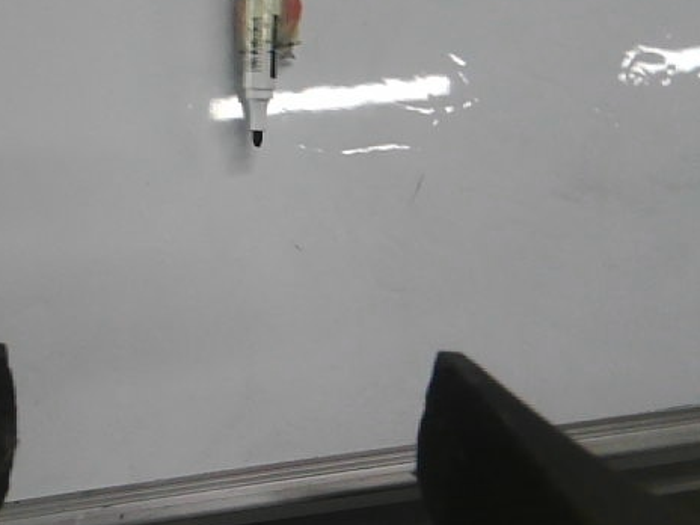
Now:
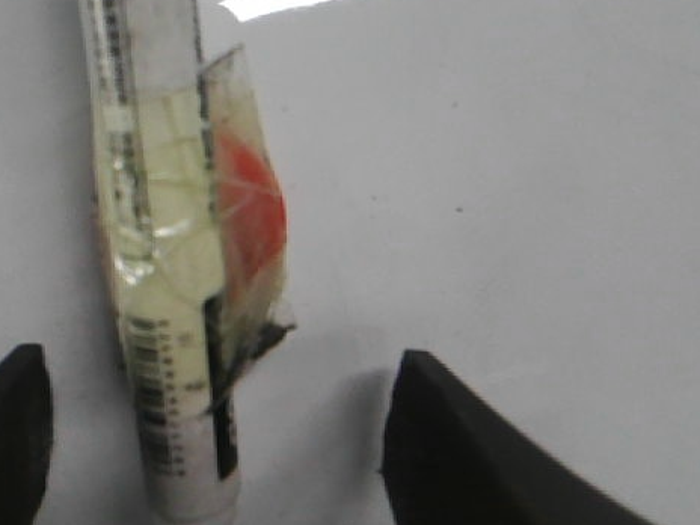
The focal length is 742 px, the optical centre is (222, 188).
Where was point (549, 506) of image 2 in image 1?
on the gripper
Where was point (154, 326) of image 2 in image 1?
[257, 19]
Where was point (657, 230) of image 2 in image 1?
[434, 37]
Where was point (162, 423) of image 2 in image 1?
[251, 53]
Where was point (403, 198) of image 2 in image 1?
[339, 11]
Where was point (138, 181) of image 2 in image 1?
out of view
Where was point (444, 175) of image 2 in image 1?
[355, 5]
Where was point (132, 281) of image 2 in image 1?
[247, 3]
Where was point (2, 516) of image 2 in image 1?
on the gripper
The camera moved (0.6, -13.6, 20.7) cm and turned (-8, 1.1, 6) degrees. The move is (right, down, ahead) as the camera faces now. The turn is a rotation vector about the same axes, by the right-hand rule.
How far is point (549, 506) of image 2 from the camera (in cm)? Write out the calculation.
Same point in image 1: it moves with the camera, so can't triangulate
Estimated depth ≈ 7.5 cm
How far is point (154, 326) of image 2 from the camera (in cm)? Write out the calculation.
Same point in image 1: (257, 19)
Lens distortion: small
Corrected for the turn = (257, 19) rotated by (8, -1.1, -6) degrees = (220, -96)
Parallax in y = -96 - 326 = -422 px
Pixels from centre = -96 - 188 = -284 px
Depth = (focal length * move down - pixels from centre * move ahead) / parallax = (742 * (-13.6) - (-284) * 20.7) / (-422) = (-10091.2 - (-5878.8)) / (-422) = -4212.4 / (-422) = 10.0 cm
